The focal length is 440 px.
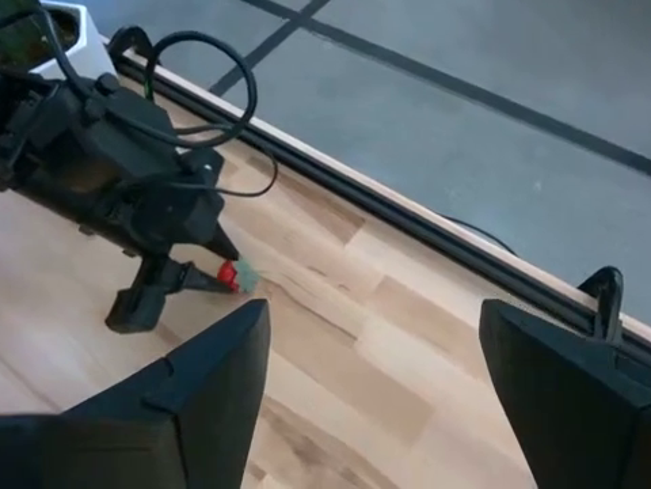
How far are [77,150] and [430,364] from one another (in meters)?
0.340

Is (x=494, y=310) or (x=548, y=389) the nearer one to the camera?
(x=548, y=389)

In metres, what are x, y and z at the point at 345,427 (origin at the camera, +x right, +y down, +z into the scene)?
(0.018, 0.166, 0.402)

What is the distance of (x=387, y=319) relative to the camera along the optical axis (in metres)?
0.447

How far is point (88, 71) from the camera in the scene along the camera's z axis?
494 millimetres

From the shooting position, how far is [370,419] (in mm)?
404

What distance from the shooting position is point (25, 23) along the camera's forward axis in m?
0.461

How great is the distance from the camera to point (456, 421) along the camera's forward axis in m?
0.397

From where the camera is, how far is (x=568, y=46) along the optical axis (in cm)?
191.7

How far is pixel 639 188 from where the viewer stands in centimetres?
154.0

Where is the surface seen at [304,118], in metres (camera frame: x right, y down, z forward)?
(-0.084, -0.510, 1.806)

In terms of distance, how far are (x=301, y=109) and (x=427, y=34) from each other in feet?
2.388

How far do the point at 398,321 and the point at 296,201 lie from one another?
18.4 cm

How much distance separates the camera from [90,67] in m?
0.495

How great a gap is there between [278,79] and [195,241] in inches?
68.69

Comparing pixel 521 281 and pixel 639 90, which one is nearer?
pixel 521 281
